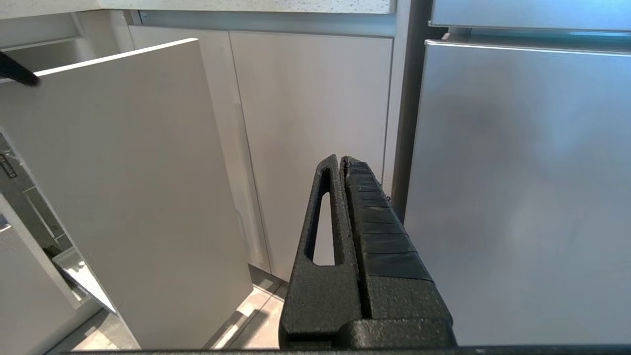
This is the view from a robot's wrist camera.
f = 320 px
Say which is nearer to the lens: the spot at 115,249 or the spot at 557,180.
The spot at 557,180

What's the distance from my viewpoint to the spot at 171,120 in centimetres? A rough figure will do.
About 54 centimeters

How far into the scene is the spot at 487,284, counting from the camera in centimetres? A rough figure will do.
About 46 centimeters

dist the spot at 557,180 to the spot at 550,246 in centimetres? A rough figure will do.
About 9 centimeters

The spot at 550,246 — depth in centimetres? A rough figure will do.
About 39 centimeters

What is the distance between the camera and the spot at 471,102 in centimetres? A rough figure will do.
About 36 centimeters

